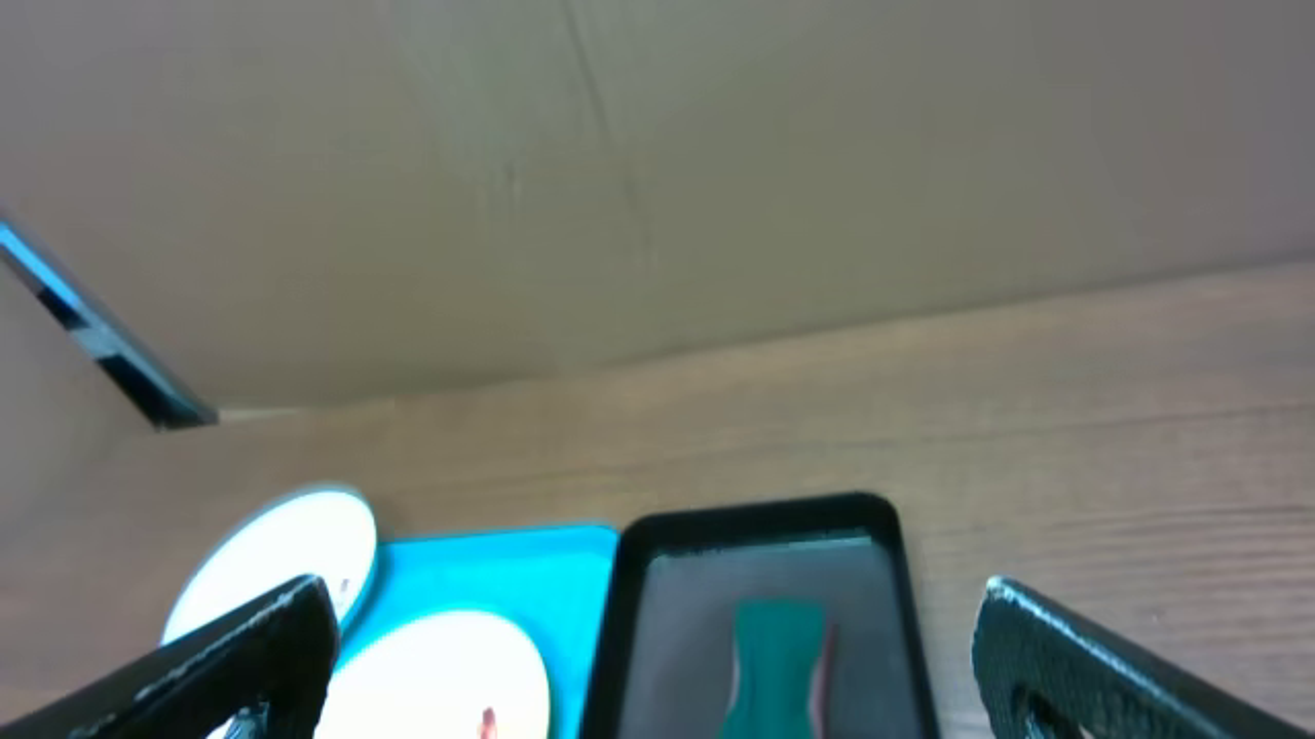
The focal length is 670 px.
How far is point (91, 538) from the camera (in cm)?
75.5
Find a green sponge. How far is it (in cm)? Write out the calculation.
Location: (783, 629)
Opposite edges: (737, 667), (821, 675)
Span in pixels = sqrt((821 - 737)^2 + (675 - 667)^2) = 84 px
Physical span ≈ 4.6 cm
Distance from the camera = focal length * physical span / span in pixels = 670 * 4.6 / 84 = 36.7 cm
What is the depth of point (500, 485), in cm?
61.5
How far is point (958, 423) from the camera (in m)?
0.505
